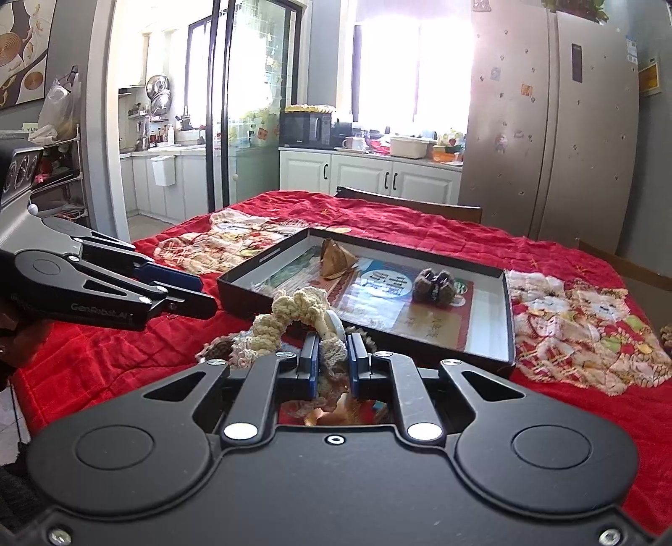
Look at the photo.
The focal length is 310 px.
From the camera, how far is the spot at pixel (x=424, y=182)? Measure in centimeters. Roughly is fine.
184 centimeters
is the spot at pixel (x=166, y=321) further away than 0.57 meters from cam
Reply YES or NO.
NO
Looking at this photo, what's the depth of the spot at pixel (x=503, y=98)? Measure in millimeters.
1152 millimeters
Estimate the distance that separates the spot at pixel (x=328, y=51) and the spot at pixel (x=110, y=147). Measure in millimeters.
1866 millimeters
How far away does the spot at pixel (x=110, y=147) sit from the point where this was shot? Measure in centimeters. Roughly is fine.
114 centimeters
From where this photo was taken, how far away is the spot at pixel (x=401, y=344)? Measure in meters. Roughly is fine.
0.26 meters
